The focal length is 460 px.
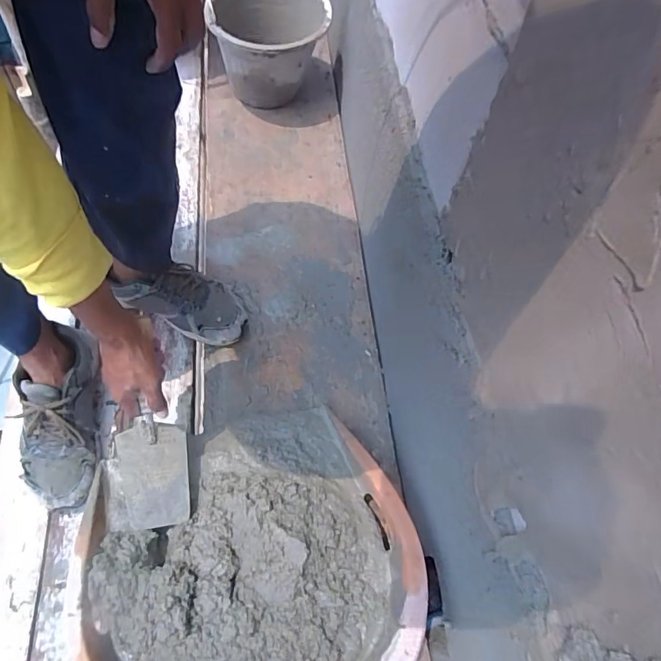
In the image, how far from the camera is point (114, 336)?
0.473 metres

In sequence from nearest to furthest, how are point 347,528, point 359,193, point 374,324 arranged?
1. point 347,528
2. point 374,324
3. point 359,193

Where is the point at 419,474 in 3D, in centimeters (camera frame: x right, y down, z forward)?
(11.7, 20.4, 64.3)

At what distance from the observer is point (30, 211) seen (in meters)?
0.348

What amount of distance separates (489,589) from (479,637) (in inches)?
2.62

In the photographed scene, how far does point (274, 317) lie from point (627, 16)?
594 mm

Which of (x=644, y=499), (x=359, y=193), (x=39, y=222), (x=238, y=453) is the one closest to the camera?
(x=644, y=499)

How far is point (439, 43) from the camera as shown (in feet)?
2.039

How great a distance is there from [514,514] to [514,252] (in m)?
0.239

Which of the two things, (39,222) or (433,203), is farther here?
(433,203)

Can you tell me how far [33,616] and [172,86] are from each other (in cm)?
70.6

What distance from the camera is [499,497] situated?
458 mm

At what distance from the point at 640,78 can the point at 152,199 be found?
50.9cm

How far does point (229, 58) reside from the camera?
1.002 metres

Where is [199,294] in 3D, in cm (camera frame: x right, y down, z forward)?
(-22.7, -5.8, 75.6)

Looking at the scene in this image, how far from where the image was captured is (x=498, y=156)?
49.1 cm

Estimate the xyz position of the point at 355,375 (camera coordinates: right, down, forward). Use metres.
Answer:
(0.036, 0.082, 0.802)

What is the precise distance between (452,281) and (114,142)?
43.0cm

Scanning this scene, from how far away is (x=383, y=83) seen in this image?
83.0cm

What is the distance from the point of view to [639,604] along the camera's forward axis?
311mm

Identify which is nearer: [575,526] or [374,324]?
[575,526]

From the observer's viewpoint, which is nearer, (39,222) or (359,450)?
(39,222)

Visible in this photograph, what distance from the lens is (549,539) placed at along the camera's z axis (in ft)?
1.295
